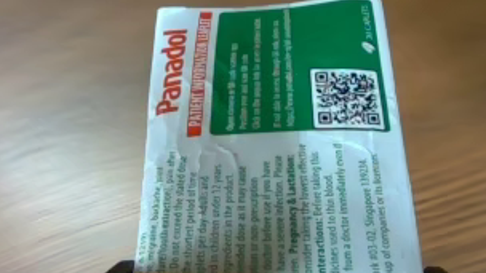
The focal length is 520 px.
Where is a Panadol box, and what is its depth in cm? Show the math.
Position in the image: (280, 195)
Edge pixels: (143, 189), (411, 189)
Apparent size = 411 − 143 = 268 px
Real size ≈ 4.8 cm
Depth = focal length × real size ÷ apparent size = 520 × 4.8 ÷ 268 = 9.3 cm
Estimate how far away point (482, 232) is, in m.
0.18
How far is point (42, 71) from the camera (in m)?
0.22
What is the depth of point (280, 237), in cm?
8.7
